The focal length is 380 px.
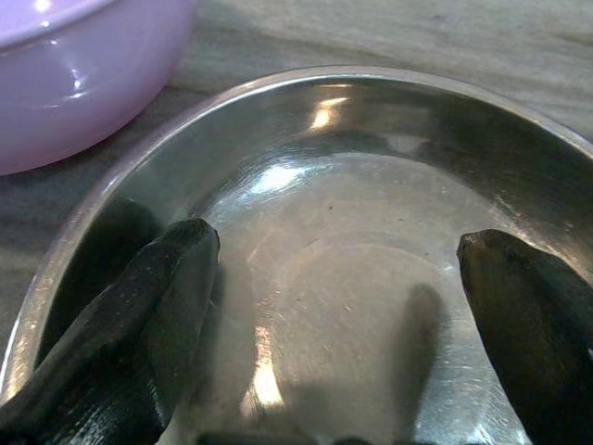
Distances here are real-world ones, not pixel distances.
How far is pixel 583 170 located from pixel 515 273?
0.056 meters

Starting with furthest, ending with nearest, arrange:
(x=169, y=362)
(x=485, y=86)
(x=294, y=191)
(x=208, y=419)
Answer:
1. (x=485, y=86)
2. (x=294, y=191)
3. (x=208, y=419)
4. (x=169, y=362)

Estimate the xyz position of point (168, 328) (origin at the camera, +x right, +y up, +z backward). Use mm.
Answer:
(-23, -20, -68)

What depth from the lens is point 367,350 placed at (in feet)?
0.356

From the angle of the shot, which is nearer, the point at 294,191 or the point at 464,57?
the point at 294,191

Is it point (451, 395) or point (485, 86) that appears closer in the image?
point (451, 395)

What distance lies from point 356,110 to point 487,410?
3.74 inches

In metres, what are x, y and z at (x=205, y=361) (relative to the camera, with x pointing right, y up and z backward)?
(-0.024, -0.039, -0.102)

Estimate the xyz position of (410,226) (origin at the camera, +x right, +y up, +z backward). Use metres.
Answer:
(0.039, -0.003, -0.124)

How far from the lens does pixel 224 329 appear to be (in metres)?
0.109

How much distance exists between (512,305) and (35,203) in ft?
0.421

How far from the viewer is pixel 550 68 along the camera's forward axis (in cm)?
16.4

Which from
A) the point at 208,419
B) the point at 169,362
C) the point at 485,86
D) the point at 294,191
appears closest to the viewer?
the point at 169,362

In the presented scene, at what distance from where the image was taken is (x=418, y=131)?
12.6 centimetres

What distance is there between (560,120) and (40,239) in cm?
18.9

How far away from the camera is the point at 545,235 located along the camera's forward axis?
0.399 feet

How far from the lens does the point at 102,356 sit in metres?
0.055

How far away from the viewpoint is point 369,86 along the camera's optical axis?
0.113 m

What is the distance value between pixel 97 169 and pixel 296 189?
0.063m

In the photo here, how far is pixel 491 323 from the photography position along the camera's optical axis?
87 millimetres

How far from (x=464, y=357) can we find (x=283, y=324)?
0.053 meters

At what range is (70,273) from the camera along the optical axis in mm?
84

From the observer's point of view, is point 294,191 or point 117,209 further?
point 294,191
